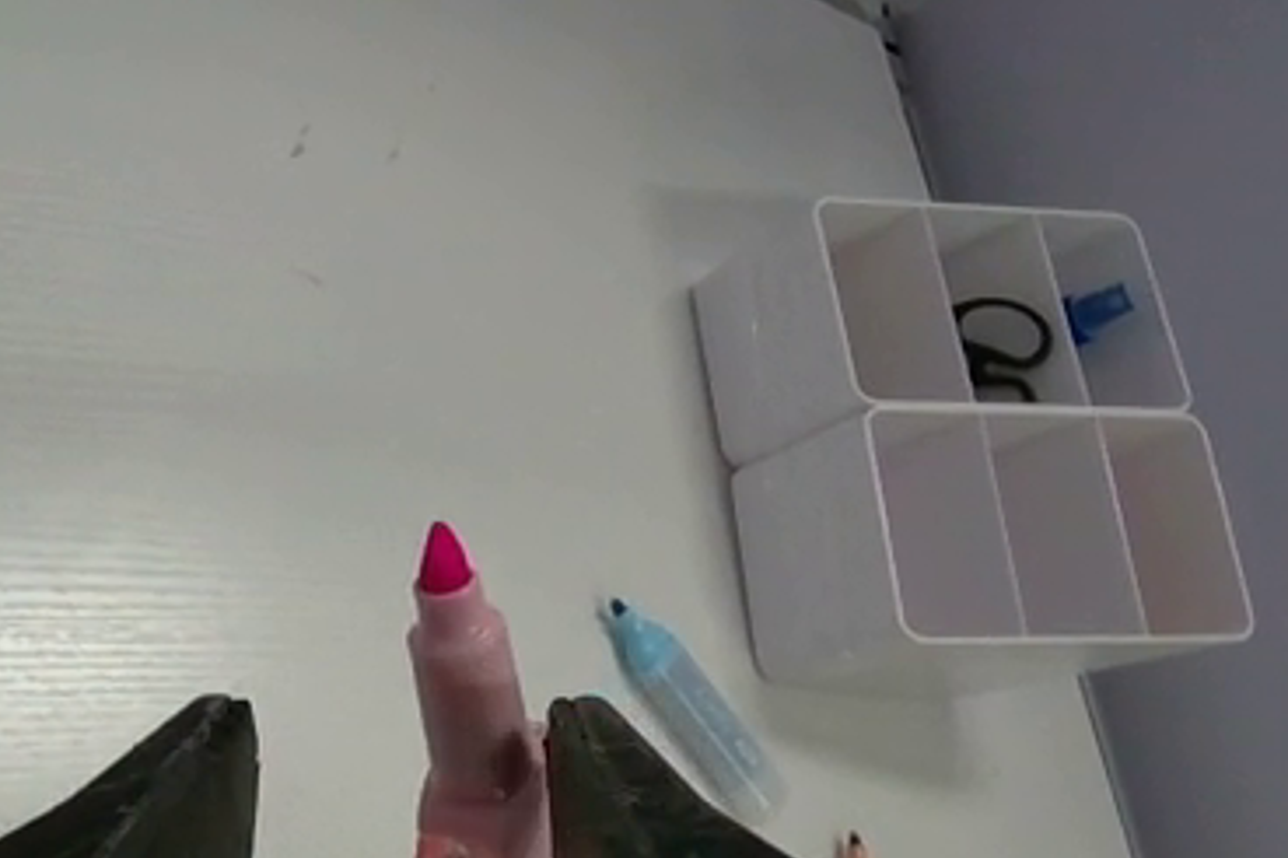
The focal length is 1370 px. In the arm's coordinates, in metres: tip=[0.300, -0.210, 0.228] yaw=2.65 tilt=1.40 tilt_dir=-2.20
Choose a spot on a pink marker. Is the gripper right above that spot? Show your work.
Pink marker: at (484, 810)
Spot straight below the gripper: (397, 718)
Error right in the image: about 0.006 m
Error up in the image: about -0.011 m
Image right, in the arm's axes = (cos(yaw), sin(yaw)) = (cos(2.65), sin(2.65)) = (-0.882, 0.472)
Image up, in the arm's axes = (-sin(yaw), cos(yaw)) = (-0.472, -0.882)
Move = error right * image right + error up * image up = 0.006 * (-0.882, 0.472) + (-0.011) * (-0.472, -0.882) = (0.000, 0.013) m
New position = tip + move = (0.300, -0.210) + (0.000, 0.013) = (0.300, -0.197) m
Length of the move = sqrt(0.000^2 + 0.013^2) = 0.013 m
Lined up (within 0.02 m)? 0.013 < 0.02, so yes
